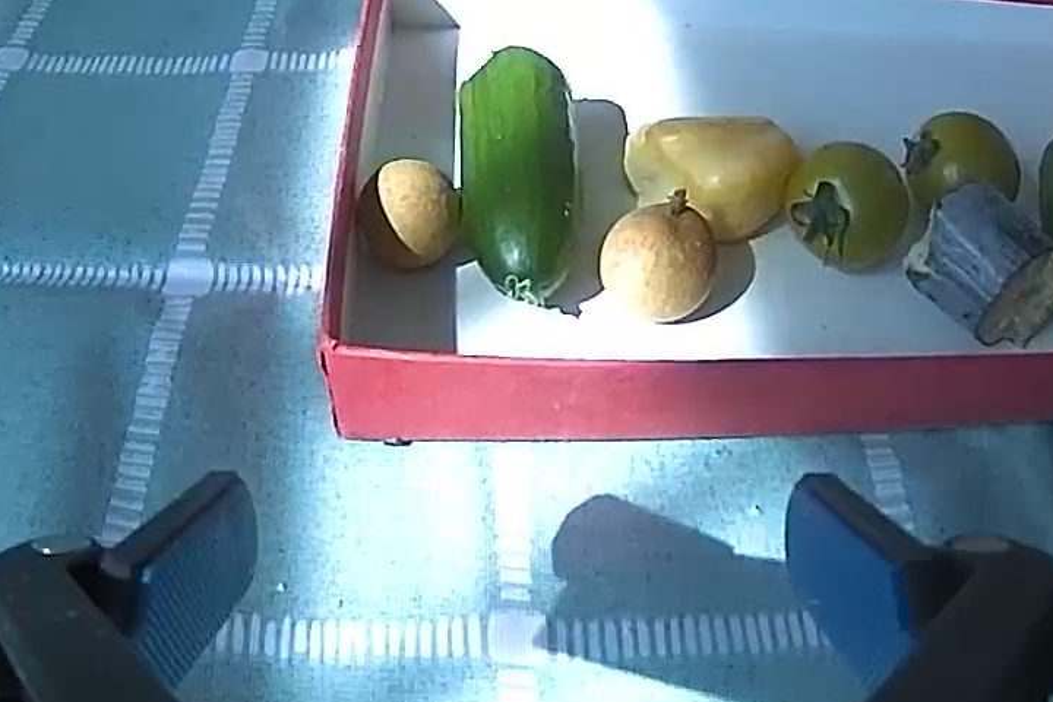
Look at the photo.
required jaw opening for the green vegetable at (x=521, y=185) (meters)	0.03
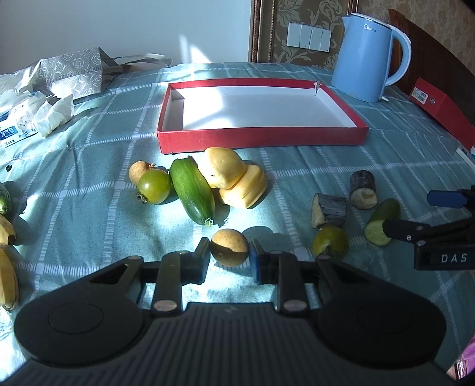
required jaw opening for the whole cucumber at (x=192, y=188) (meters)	0.03
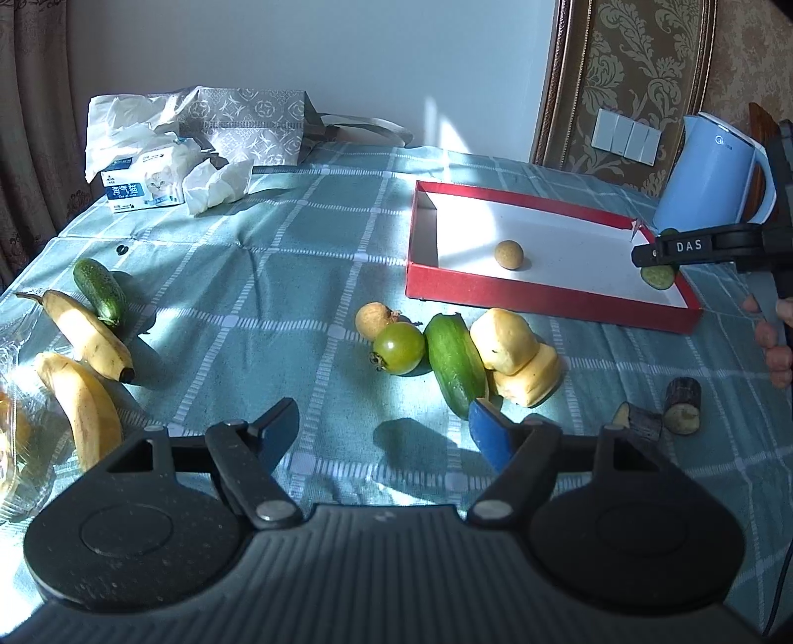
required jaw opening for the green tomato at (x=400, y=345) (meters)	0.03
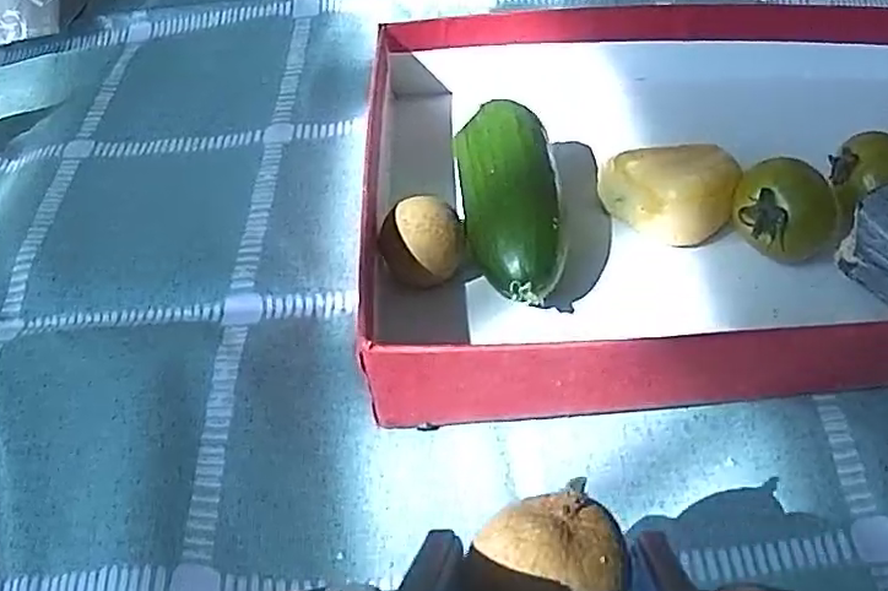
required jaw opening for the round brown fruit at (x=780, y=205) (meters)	0.04
